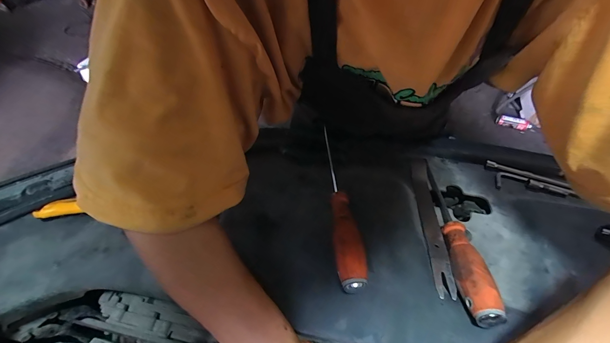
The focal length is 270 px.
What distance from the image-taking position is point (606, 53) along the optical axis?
16.4 centimetres

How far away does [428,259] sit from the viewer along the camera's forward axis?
1.014 feet

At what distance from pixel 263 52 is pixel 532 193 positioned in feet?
1.38

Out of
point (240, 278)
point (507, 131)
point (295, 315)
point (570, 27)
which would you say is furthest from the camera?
point (507, 131)

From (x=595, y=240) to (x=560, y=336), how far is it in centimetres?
21.7

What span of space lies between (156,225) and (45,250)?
24.2cm

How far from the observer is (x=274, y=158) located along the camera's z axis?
17.13 inches

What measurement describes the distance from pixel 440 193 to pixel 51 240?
524 mm

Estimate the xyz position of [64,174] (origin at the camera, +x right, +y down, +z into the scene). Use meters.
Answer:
(-0.377, 0.005, 0.426)

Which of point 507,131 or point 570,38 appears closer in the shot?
point 570,38

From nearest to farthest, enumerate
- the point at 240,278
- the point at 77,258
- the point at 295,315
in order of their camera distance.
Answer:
1. the point at 240,278
2. the point at 295,315
3. the point at 77,258

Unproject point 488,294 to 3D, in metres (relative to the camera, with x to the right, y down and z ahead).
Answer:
(0.173, 0.116, 0.256)

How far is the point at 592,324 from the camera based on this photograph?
0.565ft

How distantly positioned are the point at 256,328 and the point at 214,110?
19.2 cm

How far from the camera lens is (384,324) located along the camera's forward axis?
270 millimetres

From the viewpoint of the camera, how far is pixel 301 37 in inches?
8.86

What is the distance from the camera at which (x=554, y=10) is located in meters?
0.20

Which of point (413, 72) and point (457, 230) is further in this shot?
point (457, 230)

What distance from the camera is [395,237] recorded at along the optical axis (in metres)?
0.32

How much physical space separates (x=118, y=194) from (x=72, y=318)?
0.30 m

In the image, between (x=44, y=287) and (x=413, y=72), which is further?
(x=44, y=287)

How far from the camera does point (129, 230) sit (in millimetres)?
217

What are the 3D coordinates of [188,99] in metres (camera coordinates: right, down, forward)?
(-0.087, -0.054, 0.203)
